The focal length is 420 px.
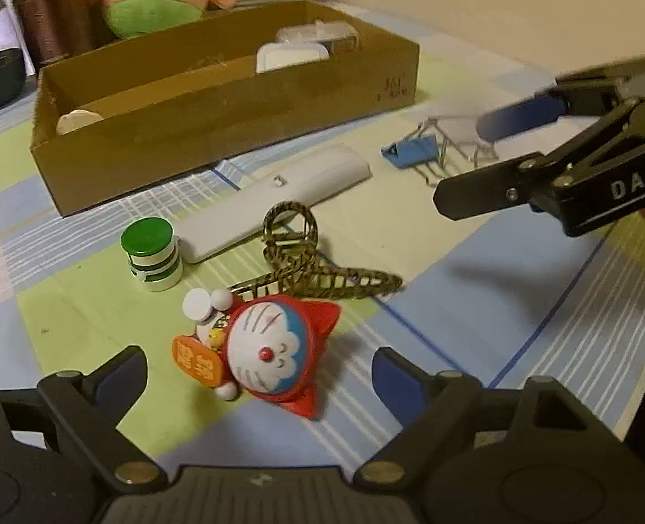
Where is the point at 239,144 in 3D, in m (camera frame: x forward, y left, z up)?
(0.314, 0.064, 0.092)

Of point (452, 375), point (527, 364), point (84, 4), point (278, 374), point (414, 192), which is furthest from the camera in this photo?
point (84, 4)

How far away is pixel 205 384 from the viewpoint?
0.18 metres

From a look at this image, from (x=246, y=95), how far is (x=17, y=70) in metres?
0.41

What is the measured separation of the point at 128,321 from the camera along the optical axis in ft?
0.70

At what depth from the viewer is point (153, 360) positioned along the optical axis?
0.648ft

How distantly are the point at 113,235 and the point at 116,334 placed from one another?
84 millimetres

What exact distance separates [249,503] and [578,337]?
0.23 m

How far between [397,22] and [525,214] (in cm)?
47.1

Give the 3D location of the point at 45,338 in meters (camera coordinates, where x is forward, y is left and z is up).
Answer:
(0.199, 0.156, -0.045)

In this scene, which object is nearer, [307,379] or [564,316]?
[307,379]

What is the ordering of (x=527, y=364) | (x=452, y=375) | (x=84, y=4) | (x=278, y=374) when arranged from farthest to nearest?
1. (x=84, y=4)
2. (x=527, y=364)
3. (x=278, y=374)
4. (x=452, y=375)

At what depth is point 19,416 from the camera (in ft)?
0.24

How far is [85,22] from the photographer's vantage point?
45.3 cm

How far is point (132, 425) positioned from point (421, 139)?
0.28 meters

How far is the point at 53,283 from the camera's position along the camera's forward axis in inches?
8.94

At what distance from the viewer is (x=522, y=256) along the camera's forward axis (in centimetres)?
25.4

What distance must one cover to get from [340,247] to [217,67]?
1.059ft

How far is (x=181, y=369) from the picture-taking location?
195mm

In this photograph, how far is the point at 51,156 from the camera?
23.3 centimetres

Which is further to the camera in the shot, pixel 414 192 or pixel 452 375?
pixel 414 192

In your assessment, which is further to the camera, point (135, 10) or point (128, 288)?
point (135, 10)

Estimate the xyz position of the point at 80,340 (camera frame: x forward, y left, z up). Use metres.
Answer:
(0.201, 0.132, -0.045)
